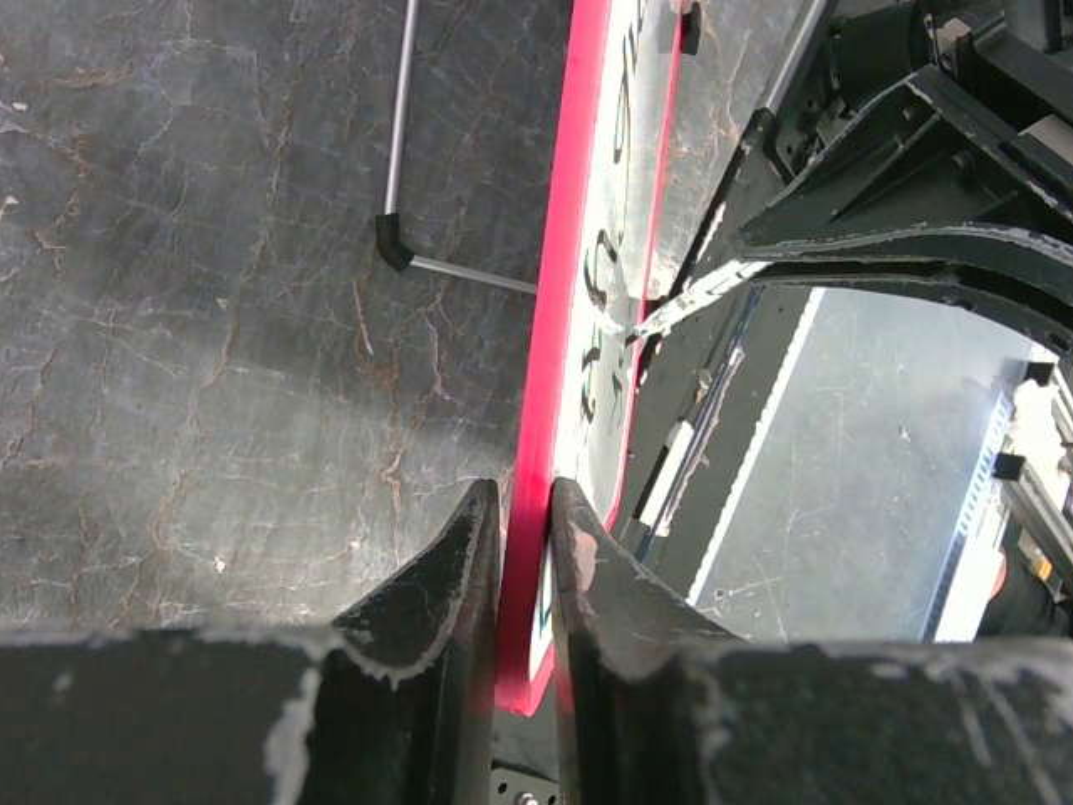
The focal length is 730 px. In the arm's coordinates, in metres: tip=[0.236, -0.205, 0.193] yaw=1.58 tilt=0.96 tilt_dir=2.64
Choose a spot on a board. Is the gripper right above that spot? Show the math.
Board: pixel (577, 267)
Where the gripper would land: (267, 418)
Gap right in the image ≈ -0.003 m
Gap up in the image ≈ 0.045 m
Image right, in the arm's axes = (cos(yaw), sin(yaw)) = (cos(1.58), sin(1.58)) = (-0.009, 1.000)
Image up, in the arm's axes = (-sin(yaw), cos(yaw)) = (-1.000, -0.009)
Move = gap right * image right + gap up * image up = -0.003 * (-0.009, 1.000) + 0.045 * (-1.000, -0.009) = (-0.045, -0.003) m
Target = tip + move = (0.236, -0.205) + (-0.045, -0.003) = (0.191, -0.208) m
Length of the move = sqrt((-0.045)^2 + (-0.003)^2) = 0.045 m
Lined up (within 0.02 m)? 0.045 >= 0.02, so no
